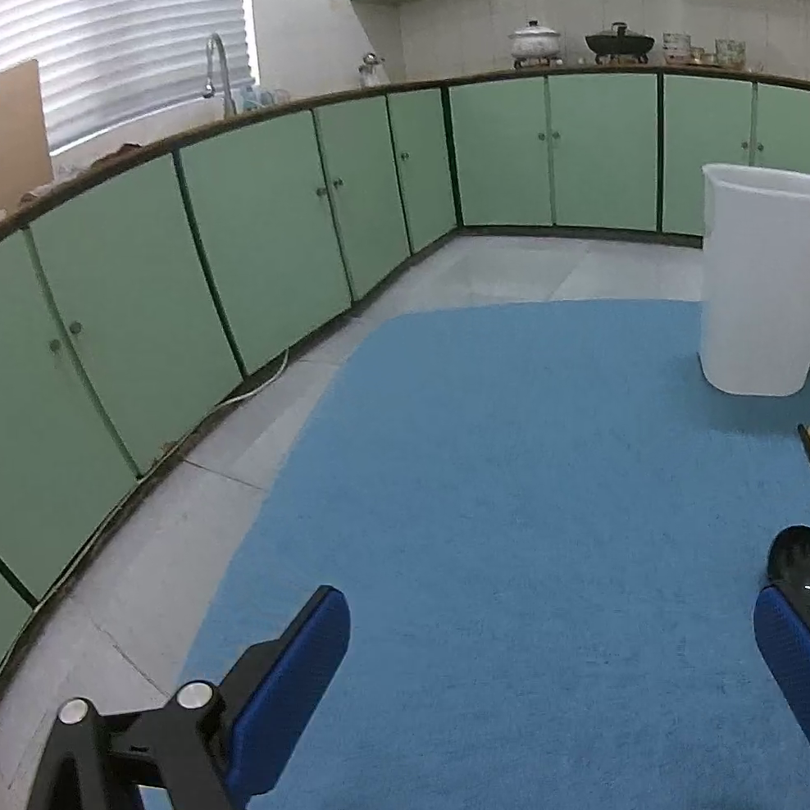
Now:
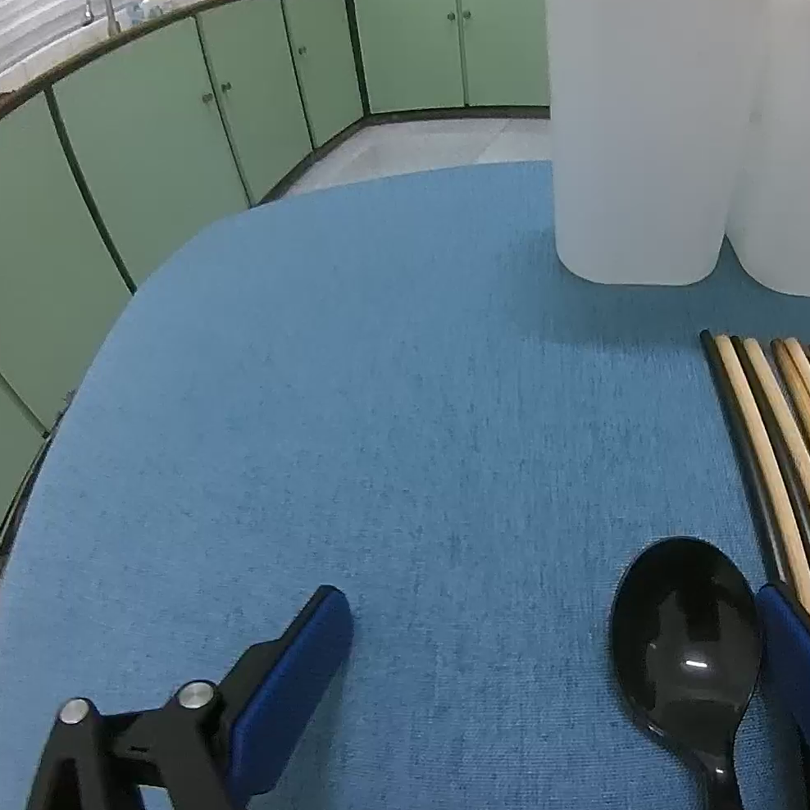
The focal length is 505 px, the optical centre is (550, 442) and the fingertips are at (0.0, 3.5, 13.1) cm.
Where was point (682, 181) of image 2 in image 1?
[787, 327]
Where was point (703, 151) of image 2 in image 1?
[799, 308]
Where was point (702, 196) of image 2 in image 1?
[799, 337]
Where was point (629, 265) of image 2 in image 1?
[753, 382]
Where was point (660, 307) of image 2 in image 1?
[771, 410]
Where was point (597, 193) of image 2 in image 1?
[735, 333]
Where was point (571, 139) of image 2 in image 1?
[720, 296]
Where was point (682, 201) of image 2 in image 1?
[786, 340]
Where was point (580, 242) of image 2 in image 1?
[723, 367]
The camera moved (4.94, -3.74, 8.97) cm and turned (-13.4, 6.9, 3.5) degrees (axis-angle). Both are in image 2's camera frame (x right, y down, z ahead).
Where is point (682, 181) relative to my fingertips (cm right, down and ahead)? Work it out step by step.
Same point in image 1: (787, 327)
Lens distortion: too large to triangulate
Depth ≈ 14.8 cm
Right of the camera ≈ 4.4 cm
Down from the camera ≈ -8.7 cm
Offset = (right, down, depth) - fingertips = (4.4, -8.7, 14.8) - (0.0, 3.5, 13.1) = (4.4, -12.2, 1.7) cm
Would closing now pinch that exact spot? no
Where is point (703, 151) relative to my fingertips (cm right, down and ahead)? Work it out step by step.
Same point in image 1: (799, 308)
Lens distortion: too large to triangulate
Depth ≈ 13.8 cm
Right of the camera ≈ 4.9 cm
Down from the camera ≈ -9.4 cm
Offset = (right, down, depth) - fingertips = (4.9, -9.4, 13.8) - (0.0, 3.5, 13.1) = (4.9, -12.9, 0.7) cm
Would closing now pinch that exact spot? no
